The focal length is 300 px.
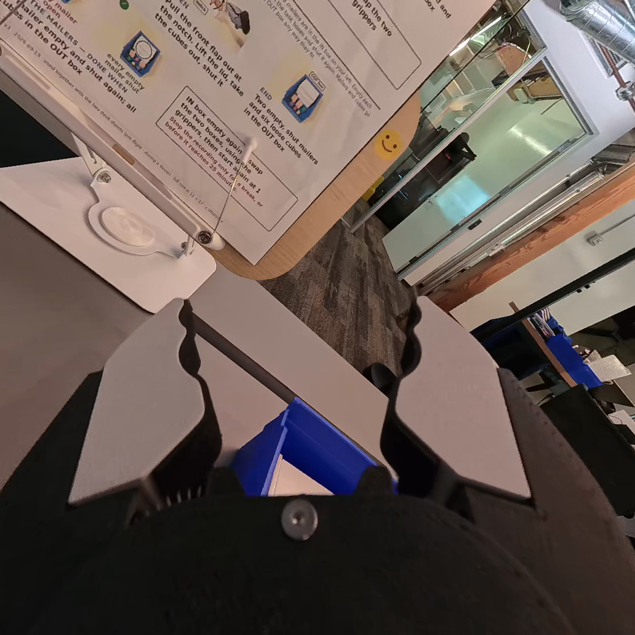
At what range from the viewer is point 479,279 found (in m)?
2.690

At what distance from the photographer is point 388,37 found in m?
0.239

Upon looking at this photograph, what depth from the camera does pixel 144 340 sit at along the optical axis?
9.5cm

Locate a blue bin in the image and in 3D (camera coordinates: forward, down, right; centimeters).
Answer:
(306, 436), at (30.6, 11.9, -1.2)

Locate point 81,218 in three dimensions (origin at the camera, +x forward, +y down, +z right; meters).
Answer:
(0.334, -0.116, -0.276)

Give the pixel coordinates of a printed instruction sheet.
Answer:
(217,68)

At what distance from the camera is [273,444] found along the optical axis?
25.3 centimetres

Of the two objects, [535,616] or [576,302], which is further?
[576,302]

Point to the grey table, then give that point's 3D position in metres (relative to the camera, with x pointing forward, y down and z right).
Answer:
(23, 320), at (0.247, 0.002, -0.253)

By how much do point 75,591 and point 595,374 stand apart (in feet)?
7.870

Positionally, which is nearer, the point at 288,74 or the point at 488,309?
the point at 288,74

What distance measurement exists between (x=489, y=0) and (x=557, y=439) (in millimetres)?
352

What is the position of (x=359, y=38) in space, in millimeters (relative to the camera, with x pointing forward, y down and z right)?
(237, -224, 33)

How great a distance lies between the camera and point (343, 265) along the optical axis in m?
3.019

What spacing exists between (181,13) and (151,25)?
0.025m

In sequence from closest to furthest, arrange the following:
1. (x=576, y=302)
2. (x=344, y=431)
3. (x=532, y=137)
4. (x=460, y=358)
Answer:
1. (x=460, y=358)
2. (x=344, y=431)
3. (x=532, y=137)
4. (x=576, y=302)

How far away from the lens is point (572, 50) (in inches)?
108.16

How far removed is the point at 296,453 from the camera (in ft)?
1.039

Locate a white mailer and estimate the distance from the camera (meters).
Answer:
(294, 479), 0.293 meters

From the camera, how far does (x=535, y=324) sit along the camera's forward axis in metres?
2.146

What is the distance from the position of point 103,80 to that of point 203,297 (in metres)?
0.247
